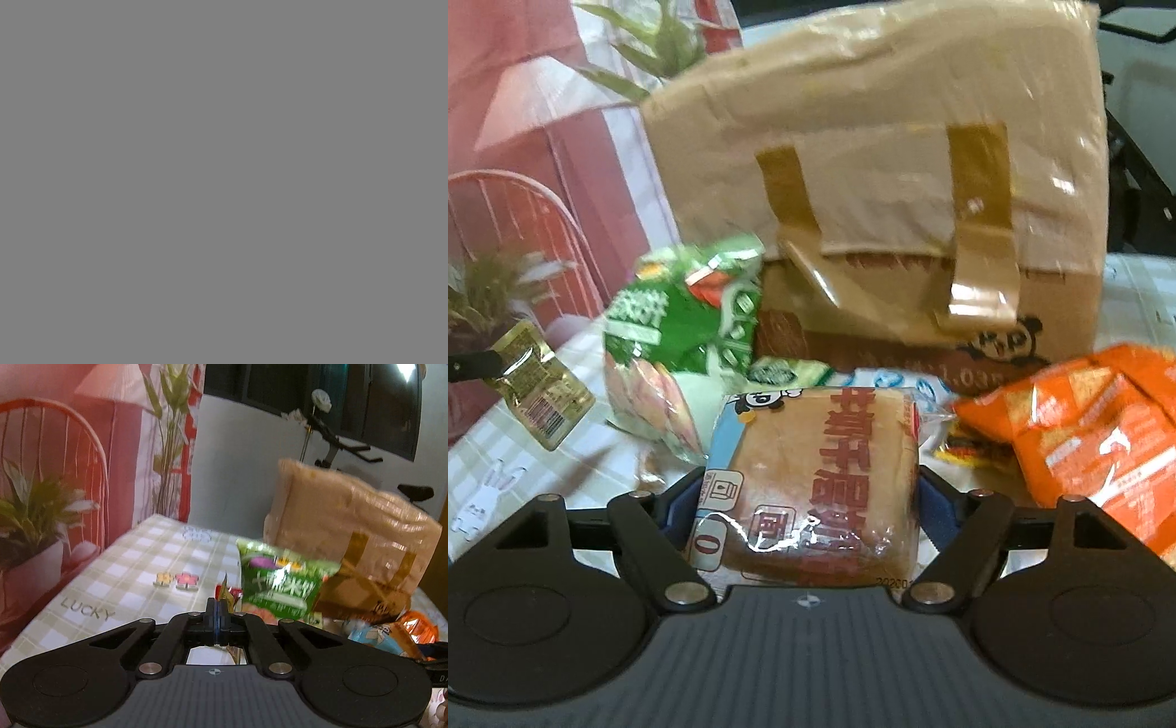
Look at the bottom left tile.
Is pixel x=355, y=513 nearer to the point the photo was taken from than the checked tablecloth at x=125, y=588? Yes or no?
Yes
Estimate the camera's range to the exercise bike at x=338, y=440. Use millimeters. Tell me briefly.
The z-distance from the camera to the exercise bike at x=338, y=440 is 1072 mm.
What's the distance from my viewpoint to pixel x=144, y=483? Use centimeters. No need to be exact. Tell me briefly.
From where the picture was taken, pixel x=144, y=483 is about 58 cm away.
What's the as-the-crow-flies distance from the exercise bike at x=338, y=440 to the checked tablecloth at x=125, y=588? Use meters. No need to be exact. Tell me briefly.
Straight-line distance, the exercise bike at x=338, y=440 to the checked tablecloth at x=125, y=588: 1.31 m.
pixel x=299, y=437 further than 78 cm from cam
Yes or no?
Yes
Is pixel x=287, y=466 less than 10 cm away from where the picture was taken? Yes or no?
No
